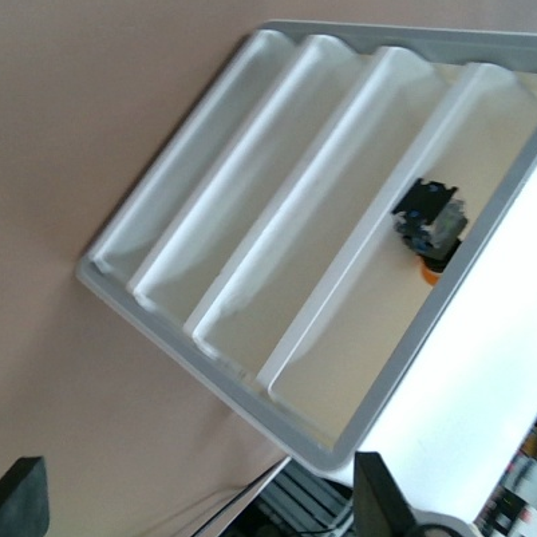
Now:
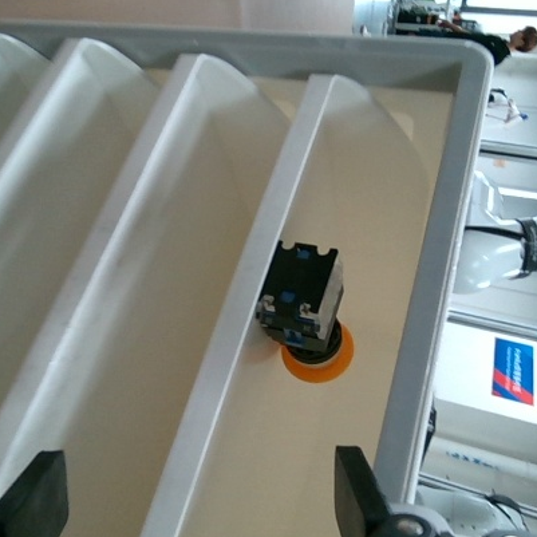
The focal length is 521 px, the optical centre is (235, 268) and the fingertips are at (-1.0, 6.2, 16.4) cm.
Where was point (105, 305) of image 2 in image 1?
[303, 208]
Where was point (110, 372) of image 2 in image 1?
[299, 251]
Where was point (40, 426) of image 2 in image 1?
[253, 268]
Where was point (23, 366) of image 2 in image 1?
[249, 232]
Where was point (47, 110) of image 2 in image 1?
[289, 82]
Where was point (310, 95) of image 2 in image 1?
[464, 78]
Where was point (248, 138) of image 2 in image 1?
[425, 107]
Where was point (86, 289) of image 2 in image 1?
[290, 194]
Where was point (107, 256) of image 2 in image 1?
[307, 176]
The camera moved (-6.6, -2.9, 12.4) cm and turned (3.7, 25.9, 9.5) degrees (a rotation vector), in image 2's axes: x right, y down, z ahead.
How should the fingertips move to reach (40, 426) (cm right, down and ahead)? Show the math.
Same point in image 1: (253, 268)
Lens distortion: small
Without the rotation = (253, 268) rotated by (-3.7, -25.9, -9.5) degrees = (8, 322)
Disparity in y = 322 - 426 = -104 px
Pixels from centre = 322 - 268 = 54 px
Depth = (focal length · move down - pixels from centre · move ahead) / disparity = (521 · (-2.9) - 54 · 12.4) / (-104) = (-1510.9 - 669.6) / (-104) = -2180.5 / (-104) = 21.0 cm
Right of the camera = (x - centre x) · depth / focal length = (40 - 235) · 21.0 / 521 = -7.9 cm
Down from the camera = (y - centre y) · depth / focal length = (426 - 268) · 21.0 / 521 = 6.4 cm
Offset = (right, down, depth) - fingertips = (-7.9, 6.4, 21.0) - (-1.0, 6.2, 16.4) = (-6.9, 0.2, 4.6) cm
Would the fingertips close on that exact spot? no
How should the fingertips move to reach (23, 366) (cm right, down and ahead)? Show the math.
Same point in image 1: (249, 232)
Lens distortion: small
Without the rotation = (249, 232) rotated by (-3.7, -25.9, -9.5) degrees = (-4, 283)
Disparity in y = 283 - 366 = -83 px
Pixels from centre = 283 - 268 = 15 px
Depth = (focal length · move down - pixels from centre · move ahead) / disparity = (521 · (-2.9) - 15 · 12.4) / (-83) = (-1510.9 - 186) / (-83) = -1696.9 / (-83) = 20.4 cm
Right of the camera = (x - centre x) · depth / focal length = (23 - 235) · 20.4 / 521 = -8.3 cm
Down from the camera = (y - centre y) · depth / focal length = (366 - 268) · 20.4 / 521 = 3.8 cm
Offset = (right, down, depth) - fingertips = (-8.3, 3.8, 20.4) - (-1.0, 6.2, 16.4) = (-7.3, -2.4, 4.0) cm
Would the fingertips close on that exact spot? no
